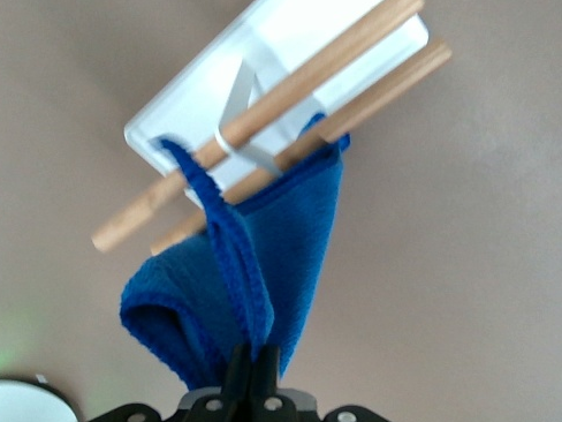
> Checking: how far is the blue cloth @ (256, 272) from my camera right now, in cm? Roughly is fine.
16 cm
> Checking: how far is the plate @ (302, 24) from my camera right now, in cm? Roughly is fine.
33 cm
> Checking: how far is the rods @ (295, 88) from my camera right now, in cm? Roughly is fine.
23 cm
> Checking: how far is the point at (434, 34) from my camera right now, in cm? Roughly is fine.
34 cm
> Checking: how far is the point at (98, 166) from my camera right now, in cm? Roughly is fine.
41 cm
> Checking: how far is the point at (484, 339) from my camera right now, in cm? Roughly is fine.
53 cm
